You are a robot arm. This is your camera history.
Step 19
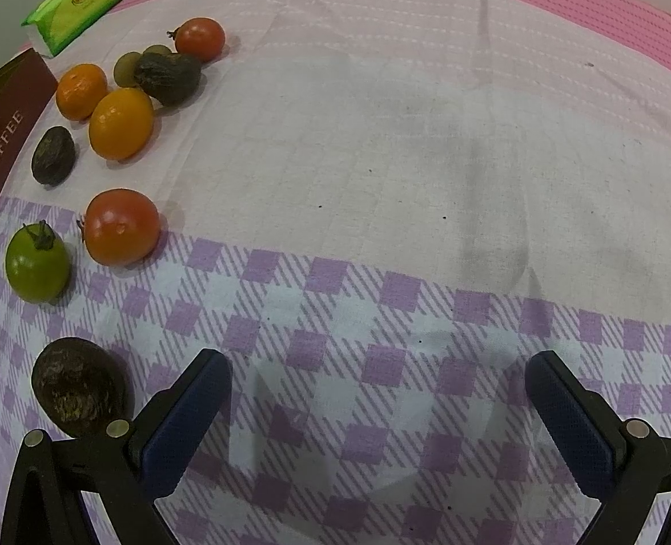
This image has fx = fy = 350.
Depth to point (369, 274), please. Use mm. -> 126
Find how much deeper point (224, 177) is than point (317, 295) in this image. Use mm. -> 23
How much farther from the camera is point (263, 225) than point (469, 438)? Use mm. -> 36
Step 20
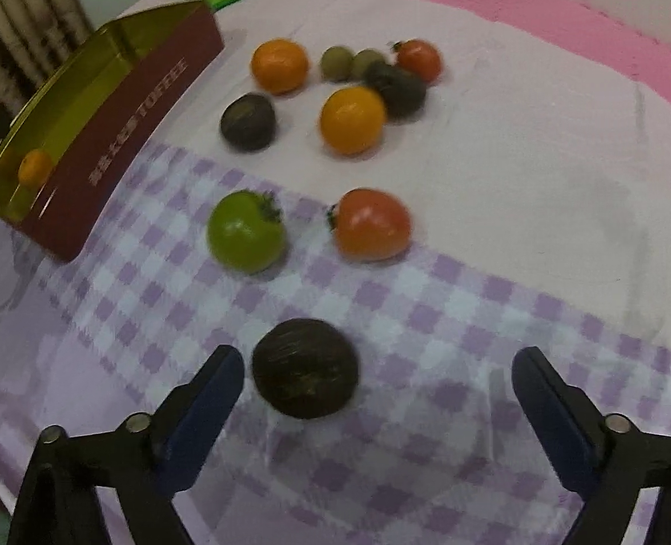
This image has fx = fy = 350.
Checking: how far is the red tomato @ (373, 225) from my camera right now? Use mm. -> 146
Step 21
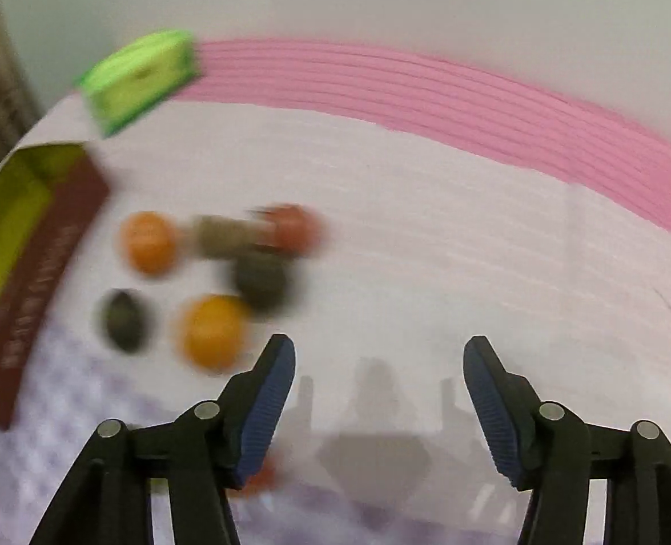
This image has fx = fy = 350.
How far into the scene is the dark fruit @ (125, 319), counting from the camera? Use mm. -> 171
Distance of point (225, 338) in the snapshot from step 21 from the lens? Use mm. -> 157
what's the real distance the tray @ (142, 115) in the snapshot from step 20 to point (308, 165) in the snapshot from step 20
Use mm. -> 142
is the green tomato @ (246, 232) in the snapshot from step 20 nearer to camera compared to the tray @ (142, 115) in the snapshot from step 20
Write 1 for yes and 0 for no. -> 1
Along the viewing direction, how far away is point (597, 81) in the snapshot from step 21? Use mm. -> 253
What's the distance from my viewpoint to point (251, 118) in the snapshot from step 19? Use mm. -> 160
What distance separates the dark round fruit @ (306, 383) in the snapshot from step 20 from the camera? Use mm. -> 126
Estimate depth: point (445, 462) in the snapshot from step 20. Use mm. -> 129
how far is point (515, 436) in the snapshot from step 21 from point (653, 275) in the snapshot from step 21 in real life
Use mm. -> 217
